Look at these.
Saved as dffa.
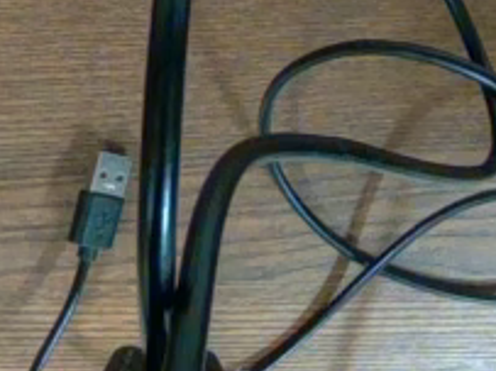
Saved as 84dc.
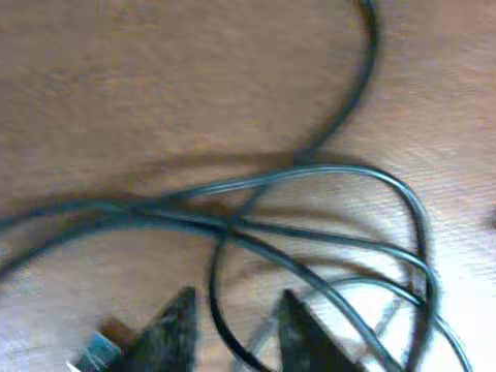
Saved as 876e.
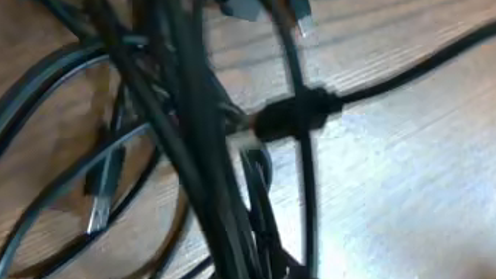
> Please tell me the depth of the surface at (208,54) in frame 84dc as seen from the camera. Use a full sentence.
The surface at (208,54) in frame 84dc is at a depth of 11.0cm.
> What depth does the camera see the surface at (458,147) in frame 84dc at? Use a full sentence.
The picture puts the surface at (458,147) in frame 84dc at a depth of 12.2cm.
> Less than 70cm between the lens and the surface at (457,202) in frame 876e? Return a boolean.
True
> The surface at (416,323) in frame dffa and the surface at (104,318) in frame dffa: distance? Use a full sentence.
The Euclidean distance from the surface at (416,323) in frame dffa to the surface at (104,318) in frame dffa measures 10.3cm.
